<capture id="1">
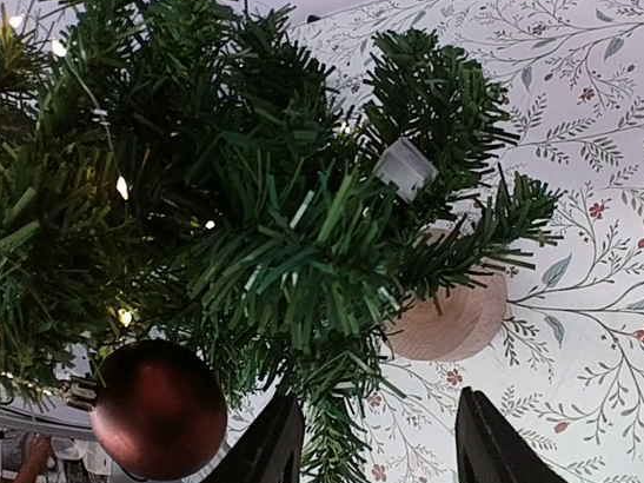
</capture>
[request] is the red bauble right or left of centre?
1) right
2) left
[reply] 2)
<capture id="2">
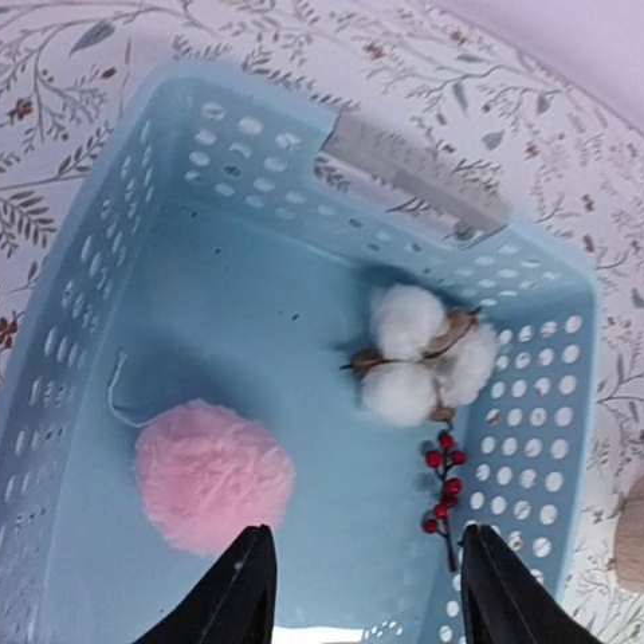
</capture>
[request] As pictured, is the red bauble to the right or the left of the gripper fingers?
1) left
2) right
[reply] 2)
